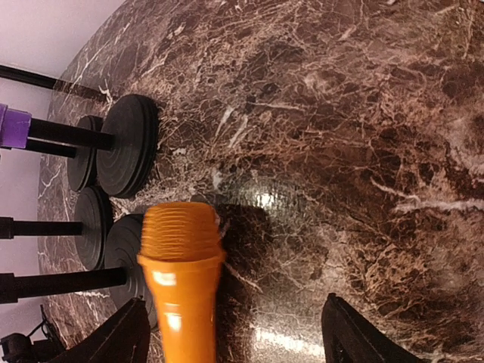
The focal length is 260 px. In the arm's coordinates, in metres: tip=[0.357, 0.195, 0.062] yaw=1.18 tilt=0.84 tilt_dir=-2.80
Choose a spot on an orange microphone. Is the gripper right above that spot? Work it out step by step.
Orange microphone: at (182, 255)
Where the gripper would land: (292, 285)
Gap right in the image ≈ -0.040 m
Gap up in the image ≈ 0.019 m
Image right, in the arm's axes = (cos(yaw), sin(yaw)) = (cos(1.18), sin(1.18)) = (0.381, 0.925)
Image up, in the arm's axes = (-sin(yaw), cos(yaw)) = (-0.925, 0.381)
Move = gap right × image right + gap up × image up = -0.040 × (0.381, 0.925) + 0.019 × (-0.925, 0.381) = (-0.033, -0.030) m
Goal = tip + move = (0.357, 0.195) + (-0.033, -0.030) = (0.324, 0.165) m
Length of the move = √((-0.033)² + (-0.030)²) = 0.045 m
Lined up (within 0.02 m)? 0.045 ≥ 0.02, so no
